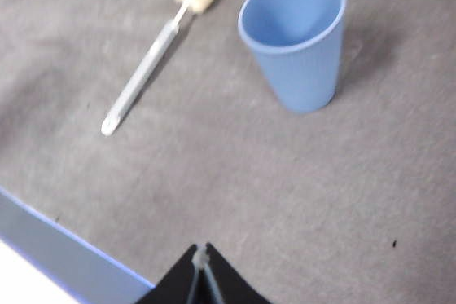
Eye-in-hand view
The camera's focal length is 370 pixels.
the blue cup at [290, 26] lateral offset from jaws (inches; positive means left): -3.2
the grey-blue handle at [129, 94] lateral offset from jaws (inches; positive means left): 3.5
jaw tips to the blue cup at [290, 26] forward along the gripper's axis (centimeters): 24.7
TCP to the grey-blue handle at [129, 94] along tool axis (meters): 0.350
